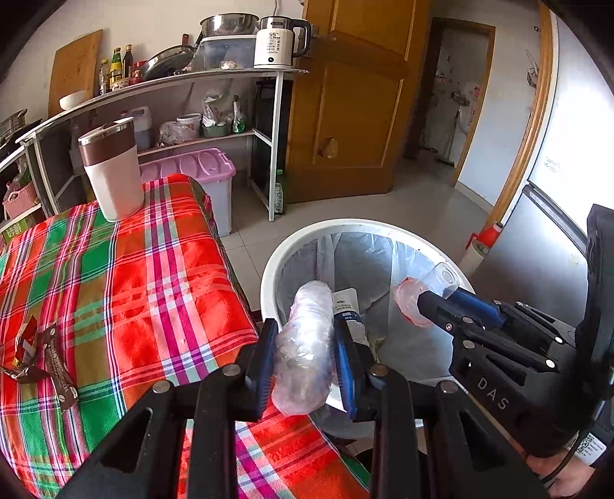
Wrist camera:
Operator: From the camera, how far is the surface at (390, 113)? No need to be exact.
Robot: 1.10 m
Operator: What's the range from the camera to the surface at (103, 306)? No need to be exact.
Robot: 0.16 m
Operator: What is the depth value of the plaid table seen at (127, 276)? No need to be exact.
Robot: 0.19 m
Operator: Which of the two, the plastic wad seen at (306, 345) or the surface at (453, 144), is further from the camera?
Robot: the surface at (453, 144)
